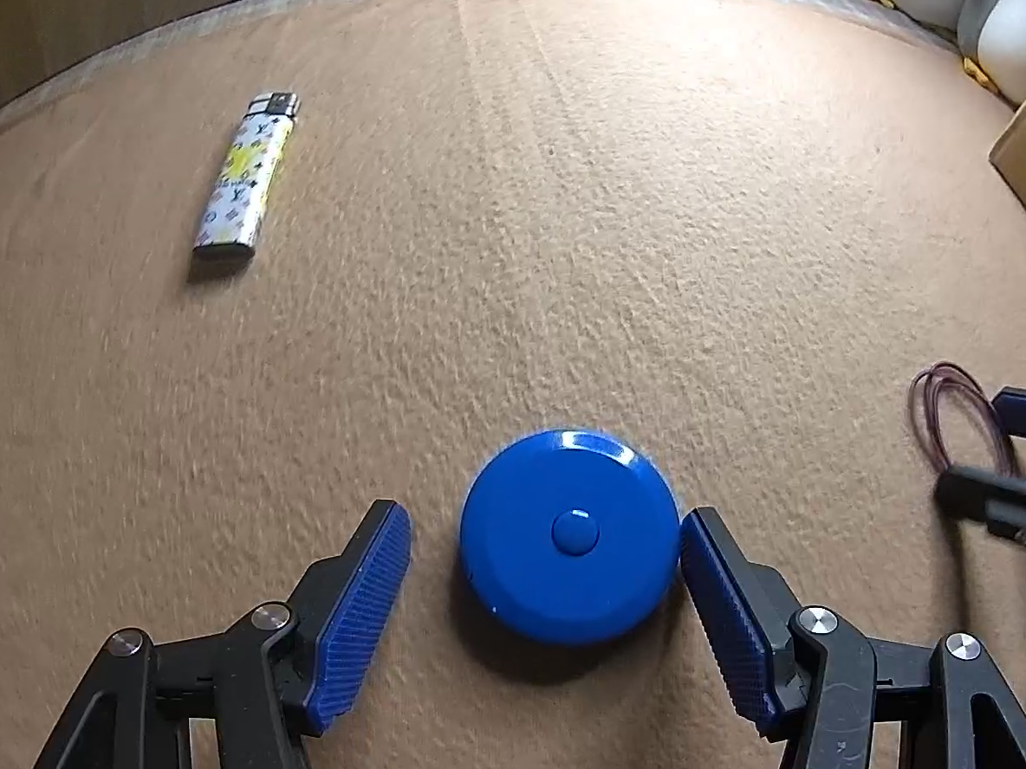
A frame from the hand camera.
**Question:** If the patterned lighter is tapped gently on its right side as the camera sees it, so it shifts a bit, are the round blue disc and the patterned lighter closer together or further apart afterwards?
**Answer:** further apart

**Question:** If you convert top-origin pixel y to y-up coordinates using y' = height - y, which has the smaller y', the round blue disc or the patterned lighter?
**Answer:** the round blue disc

**Question:** To drag a selection box from the center of the round blue disc to the center of the patterned lighter in top-origin pixel coordinates, would the y displacement be negative or positive?
**Answer:** negative

